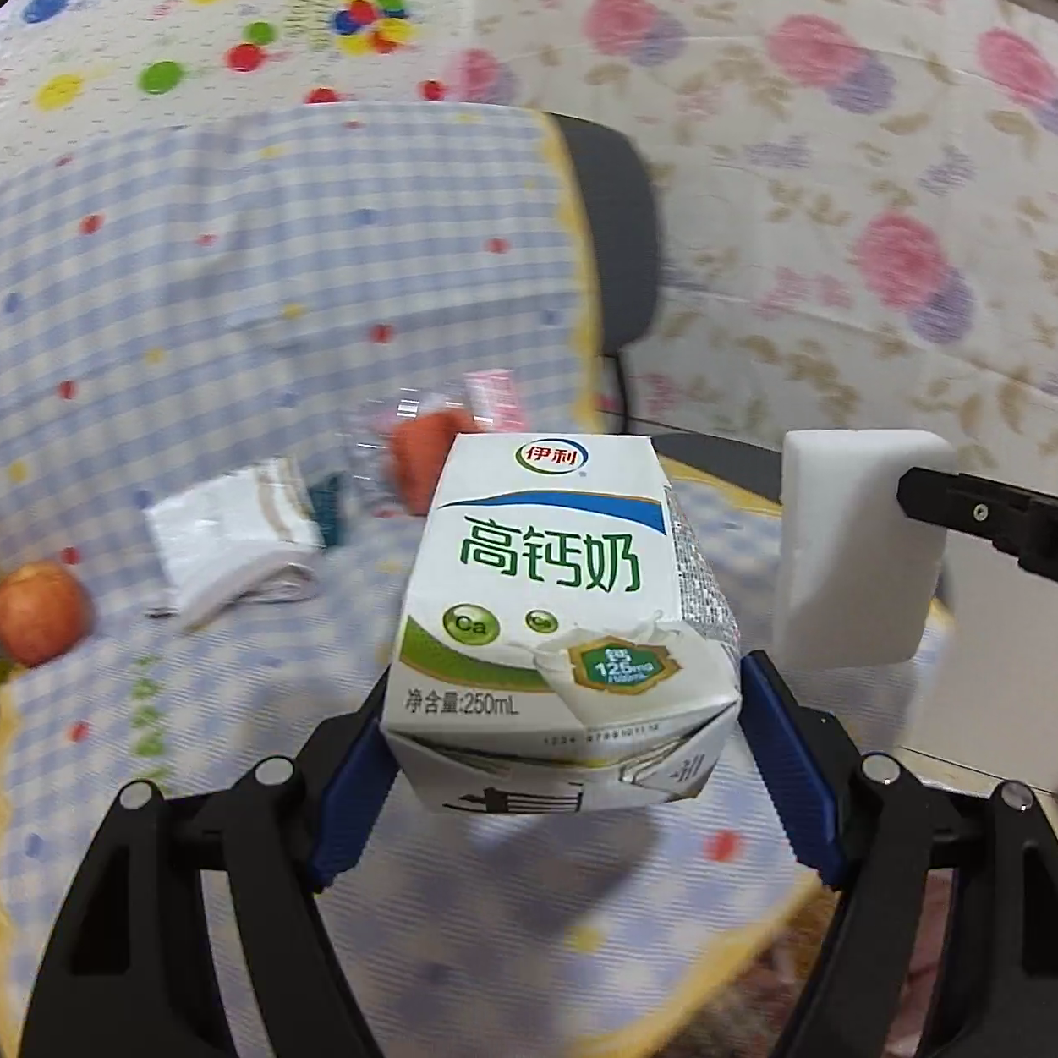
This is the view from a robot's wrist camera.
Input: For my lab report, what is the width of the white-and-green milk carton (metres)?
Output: about 0.07 metres
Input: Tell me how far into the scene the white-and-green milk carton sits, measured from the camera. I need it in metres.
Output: about 0.10 metres
